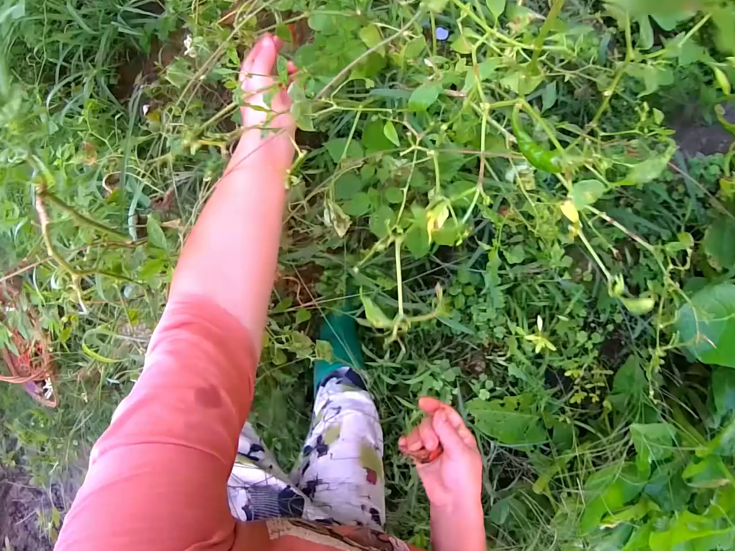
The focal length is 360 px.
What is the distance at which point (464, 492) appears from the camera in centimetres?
31.7

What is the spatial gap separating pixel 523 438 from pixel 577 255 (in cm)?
38.0

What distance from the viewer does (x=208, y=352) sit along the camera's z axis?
0.694 ft

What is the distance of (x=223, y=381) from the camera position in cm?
20.6

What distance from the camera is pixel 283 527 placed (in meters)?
0.188

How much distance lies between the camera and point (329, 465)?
20.99 inches

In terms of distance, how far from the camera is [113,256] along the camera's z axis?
0.871 feet

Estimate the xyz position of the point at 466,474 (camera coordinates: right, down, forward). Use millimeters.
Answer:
(106, 207, 322)

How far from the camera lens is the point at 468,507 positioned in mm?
312

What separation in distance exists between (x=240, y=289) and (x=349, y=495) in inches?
15.69

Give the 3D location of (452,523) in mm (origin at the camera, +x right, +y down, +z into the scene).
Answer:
(95, 266, 311)

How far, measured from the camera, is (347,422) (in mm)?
584

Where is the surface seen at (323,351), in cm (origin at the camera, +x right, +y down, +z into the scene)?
(-7.2, 12.3, 56.8)

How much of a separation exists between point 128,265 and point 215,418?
0.190 meters

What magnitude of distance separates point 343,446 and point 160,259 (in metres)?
0.443

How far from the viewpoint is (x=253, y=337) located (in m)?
0.277
